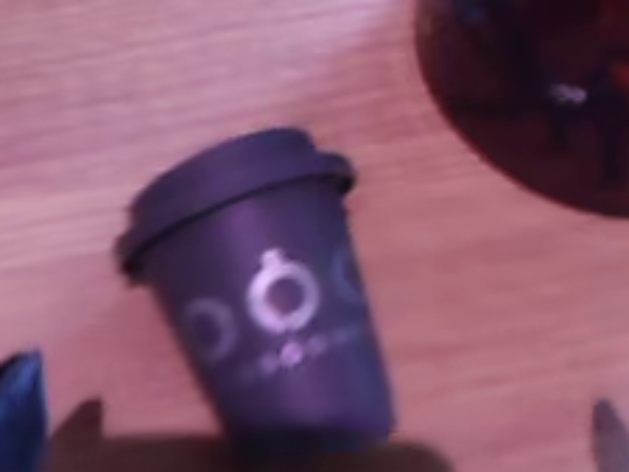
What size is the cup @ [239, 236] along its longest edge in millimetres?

41

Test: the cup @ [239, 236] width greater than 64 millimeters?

no

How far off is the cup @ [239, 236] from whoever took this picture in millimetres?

163

